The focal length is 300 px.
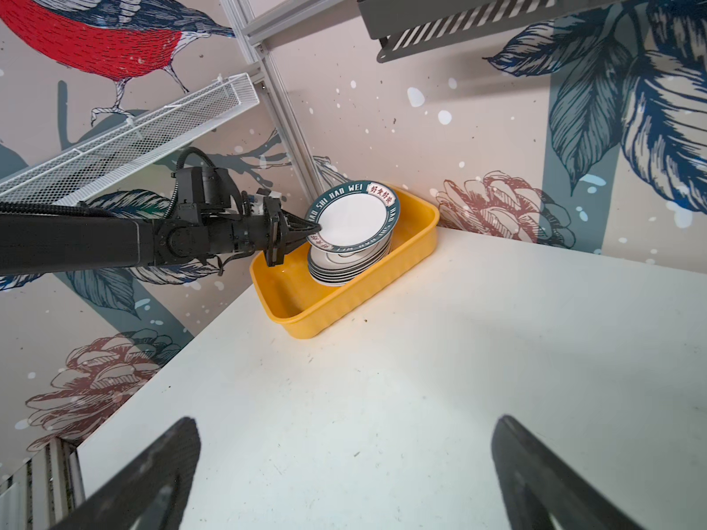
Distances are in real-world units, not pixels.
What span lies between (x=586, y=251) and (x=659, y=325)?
0.486 feet

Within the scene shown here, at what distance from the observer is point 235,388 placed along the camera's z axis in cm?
49.4

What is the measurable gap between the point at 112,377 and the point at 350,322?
0.501 metres

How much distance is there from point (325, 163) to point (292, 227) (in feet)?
0.995

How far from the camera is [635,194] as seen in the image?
1.325 feet

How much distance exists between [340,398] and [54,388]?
0.534 metres

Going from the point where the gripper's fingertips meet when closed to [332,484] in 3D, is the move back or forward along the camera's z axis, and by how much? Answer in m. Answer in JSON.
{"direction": "forward", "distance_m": 0.256}

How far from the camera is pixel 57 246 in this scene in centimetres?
28.6

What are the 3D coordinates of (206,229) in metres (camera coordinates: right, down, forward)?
(-0.210, -0.048, 0.417)

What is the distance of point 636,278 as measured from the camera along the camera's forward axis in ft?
1.356

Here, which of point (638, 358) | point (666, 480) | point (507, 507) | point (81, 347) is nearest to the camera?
point (507, 507)

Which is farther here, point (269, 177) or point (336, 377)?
point (269, 177)

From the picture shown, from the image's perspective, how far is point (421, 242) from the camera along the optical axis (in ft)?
1.723

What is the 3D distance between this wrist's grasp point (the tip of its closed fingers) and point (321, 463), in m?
0.331

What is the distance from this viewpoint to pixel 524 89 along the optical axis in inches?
16.25

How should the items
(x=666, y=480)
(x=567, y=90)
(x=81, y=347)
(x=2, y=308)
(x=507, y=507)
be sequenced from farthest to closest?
(x=81, y=347) > (x=2, y=308) > (x=567, y=90) > (x=666, y=480) > (x=507, y=507)

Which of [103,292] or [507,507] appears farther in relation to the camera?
[103,292]

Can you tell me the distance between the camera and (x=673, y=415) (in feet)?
0.992

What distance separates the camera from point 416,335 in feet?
1.495

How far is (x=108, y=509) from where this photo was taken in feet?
0.197

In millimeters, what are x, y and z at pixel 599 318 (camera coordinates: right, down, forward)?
(316, 64, 390)

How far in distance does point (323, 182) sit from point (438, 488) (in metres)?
0.688

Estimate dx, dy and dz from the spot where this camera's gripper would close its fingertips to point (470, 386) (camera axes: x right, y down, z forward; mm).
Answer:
(150, 94, 284)

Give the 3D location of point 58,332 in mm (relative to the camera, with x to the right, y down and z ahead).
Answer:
(-521, 112, 513)

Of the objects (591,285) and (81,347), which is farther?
(81,347)

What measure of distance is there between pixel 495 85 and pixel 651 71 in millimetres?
164

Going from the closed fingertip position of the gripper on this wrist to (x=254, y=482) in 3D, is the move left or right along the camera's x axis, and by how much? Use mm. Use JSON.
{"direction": "left", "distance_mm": 123}
